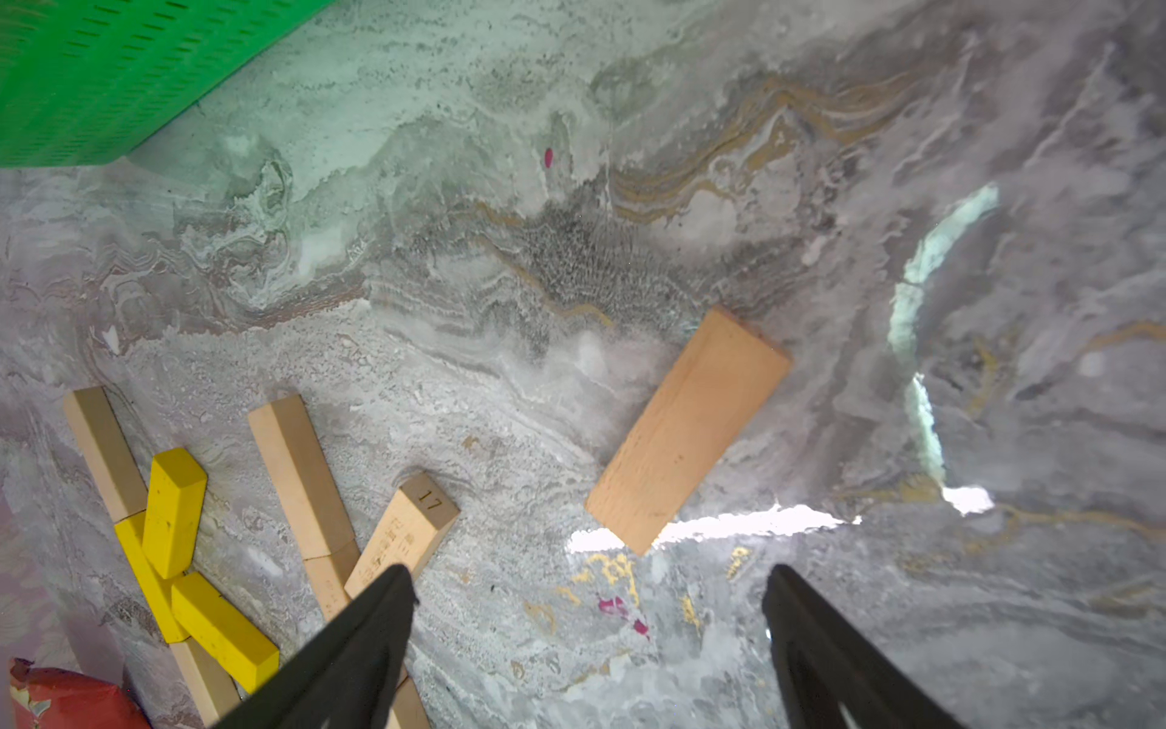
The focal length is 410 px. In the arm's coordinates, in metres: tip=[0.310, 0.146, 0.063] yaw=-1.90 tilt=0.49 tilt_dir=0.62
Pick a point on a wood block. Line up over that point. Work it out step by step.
Wood block: pixel (687, 436)
Spot straight below the gripper: (633, 508)
Error right in the image: about 0.016 m
Error up in the image: about 0.025 m
Image right, in the arm's axes = (cos(yaw), sin(yaw)) = (cos(-1.90), sin(-1.90)) = (-0.323, -0.946)
Image up, in the arm's axes = (-sin(yaw), cos(yaw)) = (0.946, -0.323)
Move = error right * image right + error up * image up = 0.016 * (-0.323, -0.946) + 0.025 * (0.946, -0.323) = (0.018, -0.023) m
Goal = tip + move = (0.310, 0.146) + (0.018, -0.023) = (0.328, 0.123) m
Distance to move = sqrt(0.018^2 + (-0.023)^2) = 0.029 m
Lined up before the move (within 0.02 m)? 0.029 >= 0.02, so no
